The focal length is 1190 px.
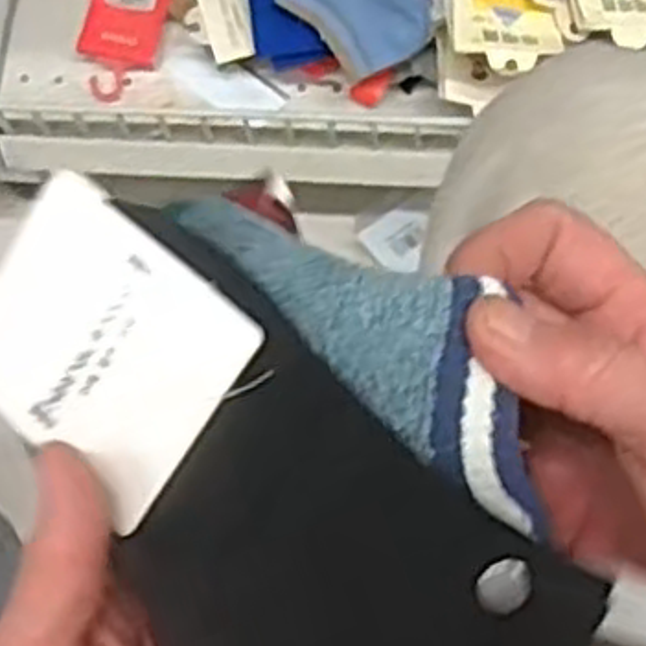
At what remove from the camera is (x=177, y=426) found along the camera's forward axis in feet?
0.972

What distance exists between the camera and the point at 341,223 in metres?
0.898

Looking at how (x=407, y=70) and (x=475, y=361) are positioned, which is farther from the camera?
(x=407, y=70)

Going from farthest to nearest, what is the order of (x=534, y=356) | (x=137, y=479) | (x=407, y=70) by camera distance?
(x=407, y=70)
(x=137, y=479)
(x=534, y=356)

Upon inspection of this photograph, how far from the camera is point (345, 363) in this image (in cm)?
28.5

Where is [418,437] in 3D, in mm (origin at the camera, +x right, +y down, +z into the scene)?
(22, 26, 274)

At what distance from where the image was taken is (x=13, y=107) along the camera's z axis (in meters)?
0.820

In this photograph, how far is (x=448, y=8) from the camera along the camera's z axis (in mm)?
719

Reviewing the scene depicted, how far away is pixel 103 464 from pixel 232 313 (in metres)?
0.052

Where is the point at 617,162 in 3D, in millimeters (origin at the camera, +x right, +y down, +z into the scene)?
(100, -54, 399)

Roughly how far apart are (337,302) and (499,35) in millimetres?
459

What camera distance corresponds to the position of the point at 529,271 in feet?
0.972

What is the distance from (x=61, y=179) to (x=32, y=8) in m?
0.594

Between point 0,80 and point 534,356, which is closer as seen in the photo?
point 534,356

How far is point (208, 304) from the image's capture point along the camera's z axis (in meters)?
0.296

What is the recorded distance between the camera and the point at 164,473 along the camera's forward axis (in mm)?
297

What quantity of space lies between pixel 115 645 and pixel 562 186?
0.212 meters

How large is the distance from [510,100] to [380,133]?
37.1 centimetres

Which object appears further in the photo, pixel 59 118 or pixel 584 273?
pixel 59 118

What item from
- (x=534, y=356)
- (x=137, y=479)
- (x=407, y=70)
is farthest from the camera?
(x=407, y=70)

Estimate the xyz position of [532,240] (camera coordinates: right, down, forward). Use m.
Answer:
(0.052, -0.021, 0.295)

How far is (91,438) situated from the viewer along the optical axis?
30.7 cm

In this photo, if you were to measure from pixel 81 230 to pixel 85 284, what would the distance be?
0.014 metres
